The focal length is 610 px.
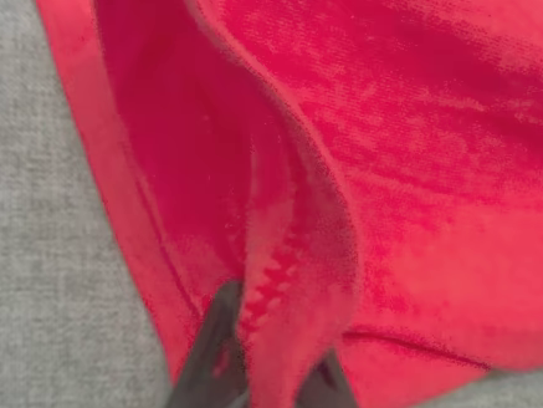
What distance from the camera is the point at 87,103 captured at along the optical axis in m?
0.12

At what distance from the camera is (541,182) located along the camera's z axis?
0.15 metres

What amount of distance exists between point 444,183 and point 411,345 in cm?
3.9

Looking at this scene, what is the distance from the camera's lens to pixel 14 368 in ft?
0.31

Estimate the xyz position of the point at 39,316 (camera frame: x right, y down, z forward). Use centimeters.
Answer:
(-4.0, 1.9, 10.0)

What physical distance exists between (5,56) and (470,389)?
0.375ft

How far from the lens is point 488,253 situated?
136mm

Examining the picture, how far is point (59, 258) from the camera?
0.11 metres

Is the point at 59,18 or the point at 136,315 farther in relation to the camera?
the point at 59,18

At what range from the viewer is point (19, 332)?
3.85 inches

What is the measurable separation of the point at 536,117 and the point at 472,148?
17mm

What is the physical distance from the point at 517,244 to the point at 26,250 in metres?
0.10

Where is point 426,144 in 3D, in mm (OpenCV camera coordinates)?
(35, -13, 140)

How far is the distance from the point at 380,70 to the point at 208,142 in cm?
4.4

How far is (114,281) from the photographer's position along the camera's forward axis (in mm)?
107

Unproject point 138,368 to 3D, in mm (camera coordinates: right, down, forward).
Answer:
(-23, 28, 101)

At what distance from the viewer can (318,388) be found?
0.08m

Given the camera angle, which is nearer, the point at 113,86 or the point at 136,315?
the point at 136,315

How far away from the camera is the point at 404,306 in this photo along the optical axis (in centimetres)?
12.2

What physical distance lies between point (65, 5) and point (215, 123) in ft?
0.14
